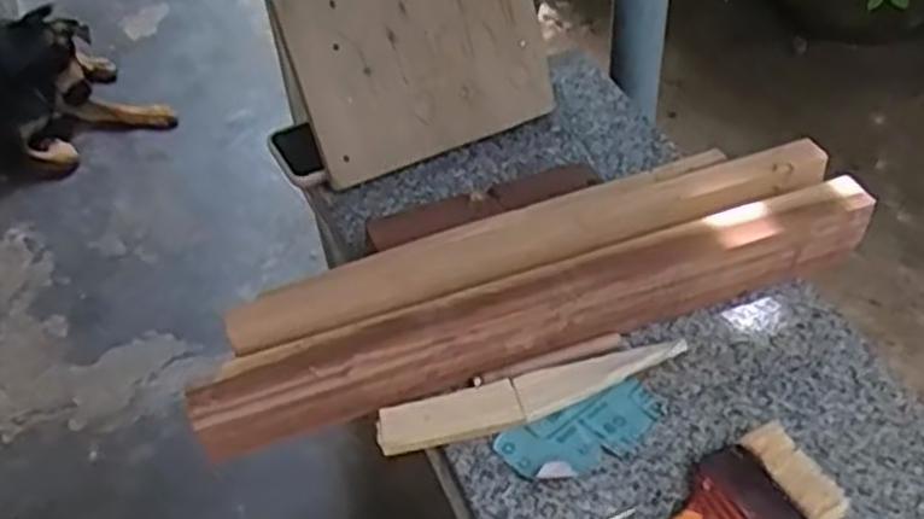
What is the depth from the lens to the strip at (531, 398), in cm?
57.6
